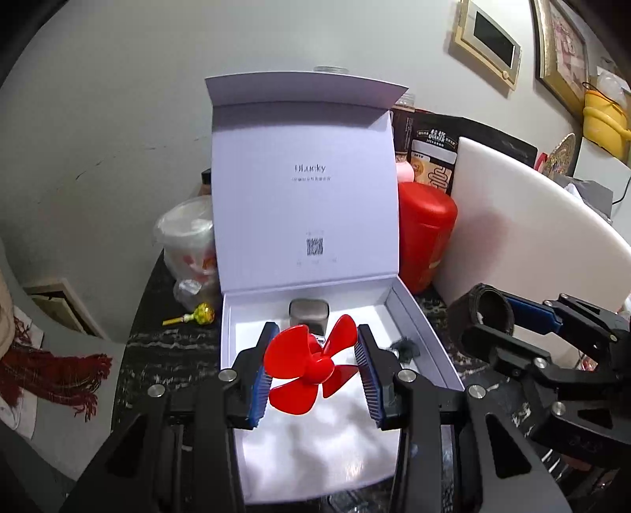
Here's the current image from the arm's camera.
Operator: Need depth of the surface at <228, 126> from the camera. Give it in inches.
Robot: 9.1
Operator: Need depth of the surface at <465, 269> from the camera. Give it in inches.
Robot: 11.8
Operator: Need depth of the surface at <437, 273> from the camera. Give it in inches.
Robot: 14.4
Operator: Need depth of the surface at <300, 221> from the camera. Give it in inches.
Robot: 10.6
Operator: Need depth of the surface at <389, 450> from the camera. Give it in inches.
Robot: 7.3
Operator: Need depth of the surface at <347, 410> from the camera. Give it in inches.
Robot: 8.8
